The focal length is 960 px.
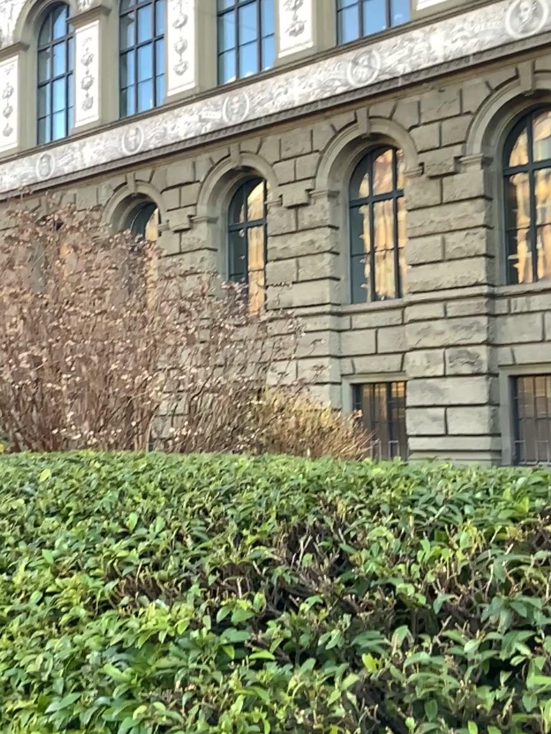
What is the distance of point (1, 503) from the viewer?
4.11 metres

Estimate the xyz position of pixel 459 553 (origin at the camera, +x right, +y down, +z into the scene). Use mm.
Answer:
(530, 538, 2819)

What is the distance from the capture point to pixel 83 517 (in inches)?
153

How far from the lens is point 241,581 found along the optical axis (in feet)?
10.1

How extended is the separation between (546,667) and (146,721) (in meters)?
1.01

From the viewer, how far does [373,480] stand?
3736 millimetres

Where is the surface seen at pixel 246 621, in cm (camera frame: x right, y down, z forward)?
(-9, 75, 287)

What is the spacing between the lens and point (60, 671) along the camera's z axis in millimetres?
2883

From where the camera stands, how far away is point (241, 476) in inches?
158

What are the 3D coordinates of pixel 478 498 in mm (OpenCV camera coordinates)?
(680, 445, 3284)

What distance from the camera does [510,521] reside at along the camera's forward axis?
3.04 metres

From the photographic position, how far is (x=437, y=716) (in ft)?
7.30

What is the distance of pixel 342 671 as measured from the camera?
97.6 inches
